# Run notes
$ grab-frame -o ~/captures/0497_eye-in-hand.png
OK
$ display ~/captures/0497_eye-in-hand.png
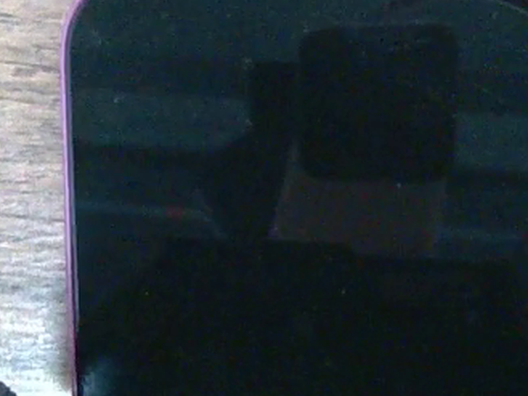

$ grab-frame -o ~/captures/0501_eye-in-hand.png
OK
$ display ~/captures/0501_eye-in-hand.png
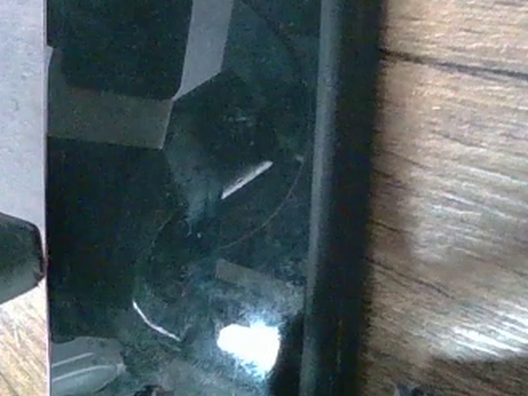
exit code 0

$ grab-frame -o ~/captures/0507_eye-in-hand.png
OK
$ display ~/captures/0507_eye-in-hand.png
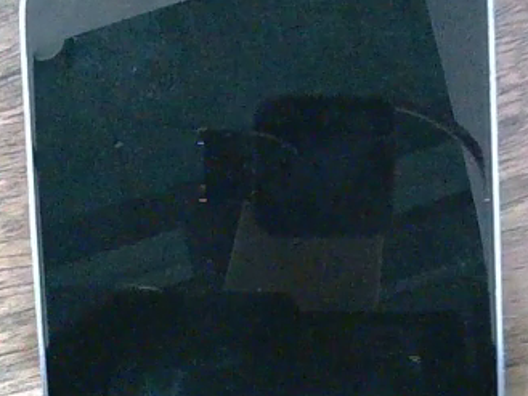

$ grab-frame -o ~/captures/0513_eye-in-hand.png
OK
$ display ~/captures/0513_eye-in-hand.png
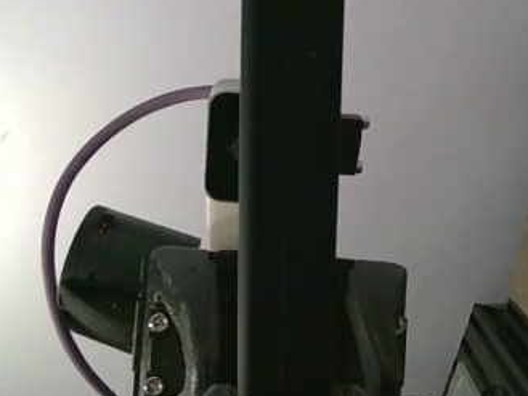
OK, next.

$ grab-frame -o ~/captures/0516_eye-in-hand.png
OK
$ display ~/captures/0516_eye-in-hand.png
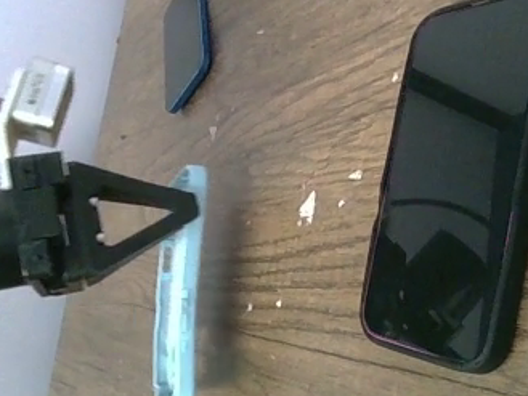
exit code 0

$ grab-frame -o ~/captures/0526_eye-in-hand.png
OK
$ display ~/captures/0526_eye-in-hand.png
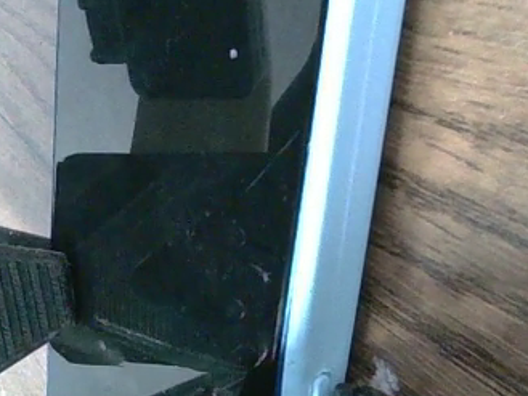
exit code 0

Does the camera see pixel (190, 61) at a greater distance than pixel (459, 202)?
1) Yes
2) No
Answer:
1)
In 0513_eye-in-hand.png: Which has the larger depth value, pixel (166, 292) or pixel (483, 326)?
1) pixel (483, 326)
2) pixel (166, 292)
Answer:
1)
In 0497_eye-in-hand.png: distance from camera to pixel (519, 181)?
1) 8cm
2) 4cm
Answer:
1)
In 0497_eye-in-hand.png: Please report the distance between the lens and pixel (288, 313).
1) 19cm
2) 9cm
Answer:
2)
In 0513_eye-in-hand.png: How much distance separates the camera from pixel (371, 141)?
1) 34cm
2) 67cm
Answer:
2)
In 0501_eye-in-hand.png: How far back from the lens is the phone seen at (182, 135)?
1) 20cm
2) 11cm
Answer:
2)
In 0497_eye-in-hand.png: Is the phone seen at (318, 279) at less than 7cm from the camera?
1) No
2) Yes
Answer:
1)
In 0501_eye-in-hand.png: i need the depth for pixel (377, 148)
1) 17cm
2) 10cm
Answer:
2)
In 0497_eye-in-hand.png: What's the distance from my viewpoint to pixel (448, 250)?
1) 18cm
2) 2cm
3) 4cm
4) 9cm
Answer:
4)
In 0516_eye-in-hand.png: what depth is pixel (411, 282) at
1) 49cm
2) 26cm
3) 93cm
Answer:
2)
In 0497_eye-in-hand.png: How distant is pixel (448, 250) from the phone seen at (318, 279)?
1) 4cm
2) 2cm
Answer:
2)
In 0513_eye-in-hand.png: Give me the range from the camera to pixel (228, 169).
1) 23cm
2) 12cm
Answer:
1)
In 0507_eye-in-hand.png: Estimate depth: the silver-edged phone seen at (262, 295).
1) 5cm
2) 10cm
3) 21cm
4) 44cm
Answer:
2)
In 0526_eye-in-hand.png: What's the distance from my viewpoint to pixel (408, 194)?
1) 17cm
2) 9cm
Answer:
2)
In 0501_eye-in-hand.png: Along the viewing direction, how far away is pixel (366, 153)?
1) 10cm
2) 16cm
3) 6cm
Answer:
1)
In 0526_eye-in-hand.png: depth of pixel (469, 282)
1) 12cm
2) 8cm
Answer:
2)
